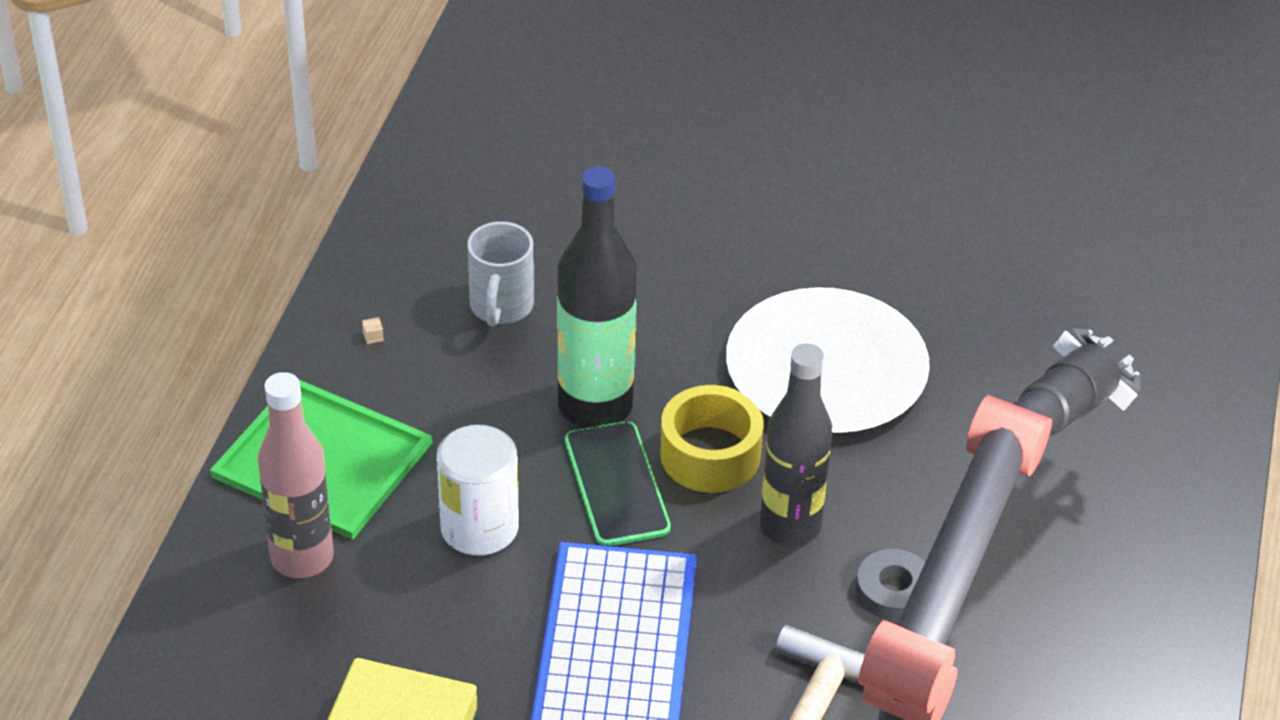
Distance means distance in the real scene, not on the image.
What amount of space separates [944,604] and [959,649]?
0.973 ft

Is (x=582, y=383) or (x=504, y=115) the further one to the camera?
(x=504, y=115)

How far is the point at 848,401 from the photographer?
251.0cm

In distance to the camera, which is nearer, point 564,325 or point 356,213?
point 564,325

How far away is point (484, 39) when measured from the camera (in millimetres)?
2918

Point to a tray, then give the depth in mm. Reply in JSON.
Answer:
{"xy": [350, 451], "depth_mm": 2448}

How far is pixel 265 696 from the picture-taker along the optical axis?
2239mm

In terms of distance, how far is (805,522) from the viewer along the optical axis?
2.356 m

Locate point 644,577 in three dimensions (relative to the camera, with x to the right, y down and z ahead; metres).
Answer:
(0.004, 0.204, 2.329)

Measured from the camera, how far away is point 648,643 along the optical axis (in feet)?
7.448

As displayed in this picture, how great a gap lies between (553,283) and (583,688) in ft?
1.797

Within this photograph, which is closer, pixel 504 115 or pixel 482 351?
pixel 482 351

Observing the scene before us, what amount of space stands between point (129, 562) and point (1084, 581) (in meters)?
1.544

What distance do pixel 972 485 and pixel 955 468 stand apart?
0.324 m

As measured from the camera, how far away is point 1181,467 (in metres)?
2.461

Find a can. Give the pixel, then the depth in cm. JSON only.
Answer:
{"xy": [478, 489], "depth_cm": 229.0}

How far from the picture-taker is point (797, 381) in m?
2.243

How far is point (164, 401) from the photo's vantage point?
362.7 cm

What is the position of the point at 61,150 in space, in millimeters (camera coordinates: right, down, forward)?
(-875, -317, 3750)
